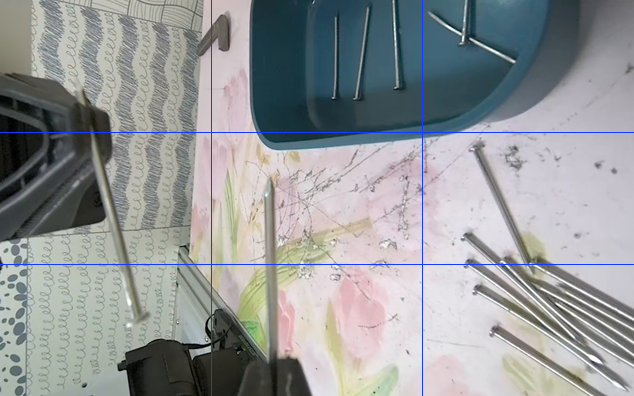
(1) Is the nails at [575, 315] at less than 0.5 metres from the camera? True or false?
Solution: True.
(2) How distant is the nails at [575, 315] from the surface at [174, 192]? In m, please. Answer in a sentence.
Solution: A straight line from the surface at [174, 192] to the nails at [575, 315] would be 0.635 metres long.
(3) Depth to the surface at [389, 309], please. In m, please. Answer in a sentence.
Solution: The camera sees the surface at [389, 309] at a depth of 0.309 metres.
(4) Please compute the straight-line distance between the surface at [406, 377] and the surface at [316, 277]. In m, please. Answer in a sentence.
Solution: Taking depth into account, the surface at [406, 377] and the surface at [316, 277] are 0.117 metres apart.
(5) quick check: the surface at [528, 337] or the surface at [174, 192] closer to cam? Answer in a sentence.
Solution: Of the two, the surface at [528, 337] and the surface at [174, 192], the one nearest the camera is the surface at [528, 337].
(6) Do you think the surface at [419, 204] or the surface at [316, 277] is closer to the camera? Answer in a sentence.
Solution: For the surface at [419, 204] versus the surface at [316, 277], closer to the camera is the surface at [419, 204].
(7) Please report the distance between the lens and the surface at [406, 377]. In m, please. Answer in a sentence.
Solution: In camera coordinates, the surface at [406, 377] has a depth of 0.299 metres.
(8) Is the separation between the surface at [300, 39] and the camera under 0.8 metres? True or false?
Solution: True.
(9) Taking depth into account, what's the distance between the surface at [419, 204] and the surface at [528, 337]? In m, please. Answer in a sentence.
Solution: Taking depth into account, the surface at [419, 204] and the surface at [528, 337] are 0.096 metres apart.
